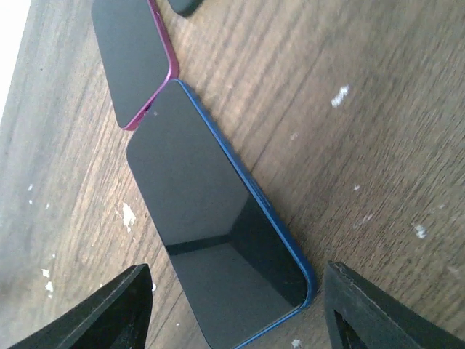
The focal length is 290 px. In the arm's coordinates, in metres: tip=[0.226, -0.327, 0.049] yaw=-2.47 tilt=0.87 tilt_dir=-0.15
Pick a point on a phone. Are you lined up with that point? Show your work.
Phone: pixel (245, 276)
Going straight down, the gripper lands at: (284, 268)
Error right in the picture ≈ -0.020 m
Error up in the picture ≈ -0.006 m
Picture right, in the arm's axes = (cos(yaw), sin(yaw)) = (cos(-2.47), sin(-2.47)) = (-0.783, -0.622)
Picture up, in the arm's axes = (-sin(yaw), cos(yaw)) = (0.622, -0.783)
Move = error right * picture right + error up * picture up = -0.020 * (-0.783, -0.622) + (-0.006) * (0.622, -0.783) = (0.012, 0.017) m
New position = tip + move = (0.226, -0.327) + (0.012, 0.017) = (0.238, -0.310) m
Length of the move = sqrt(0.012^2 + 0.017^2) = 0.021 m
Lined up (within 0.02 m)? 0.021 >= 0.02, so no
